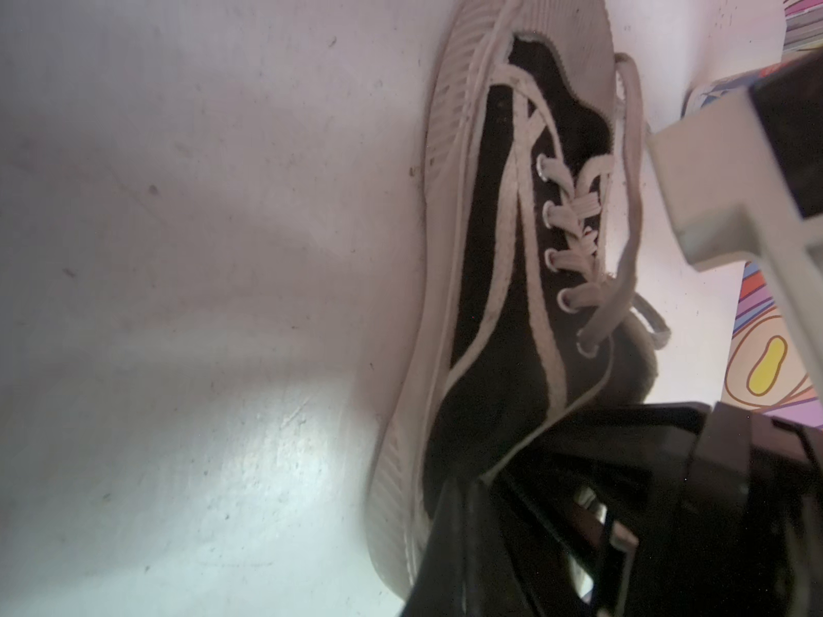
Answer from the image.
Estimate the straight-line distance from the gripper tips to the shoe at (498, 300).
That's about 57 millimeters.
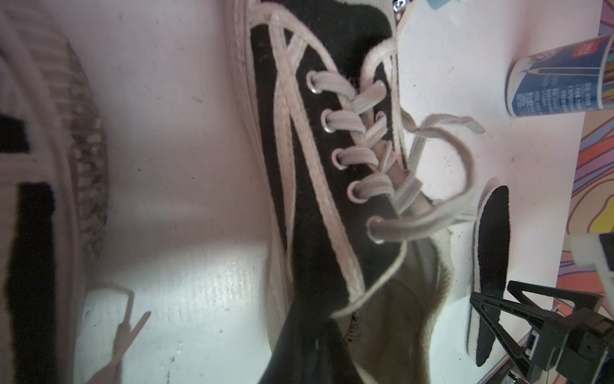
Estimate the straight-line distance from the gripper tips to the black insole at (491, 249).
That's about 309 millimeters.
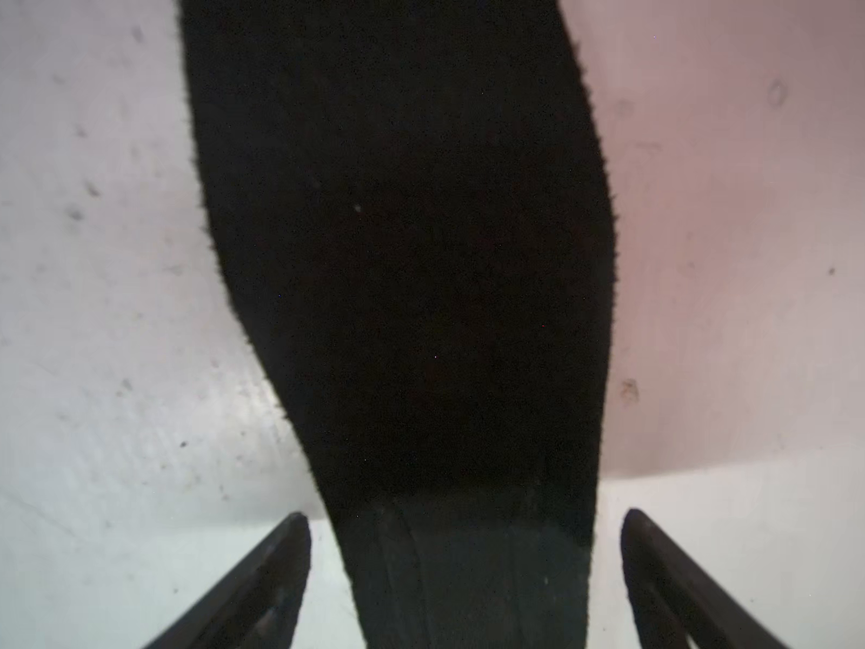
Estimate the straight-line distance from the gripper tips to the black insole at (405, 252).
That's about 69 millimeters.
